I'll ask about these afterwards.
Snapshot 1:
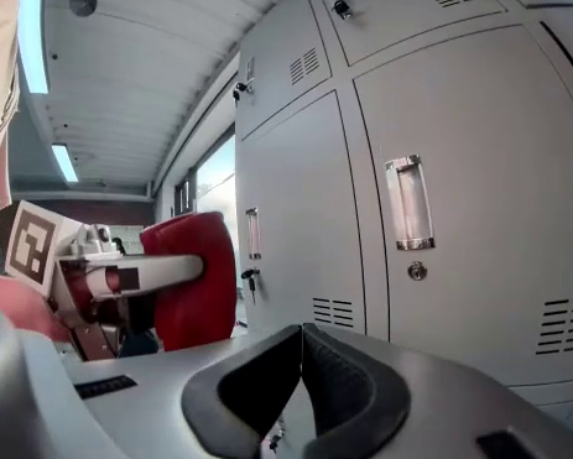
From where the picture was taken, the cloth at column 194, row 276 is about 0.160 m away.
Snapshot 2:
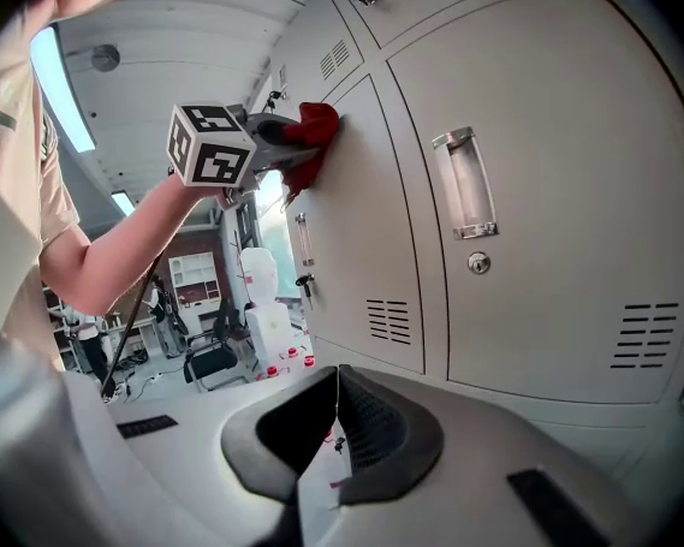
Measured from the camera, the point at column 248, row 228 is 3.060 m away.
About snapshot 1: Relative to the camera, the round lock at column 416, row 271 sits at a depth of 0.174 m.
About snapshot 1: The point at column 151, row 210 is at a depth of 3.645 m.
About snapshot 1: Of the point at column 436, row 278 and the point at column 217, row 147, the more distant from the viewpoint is the point at column 217, row 147.
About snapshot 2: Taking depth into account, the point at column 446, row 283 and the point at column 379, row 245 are 0.094 m apart.
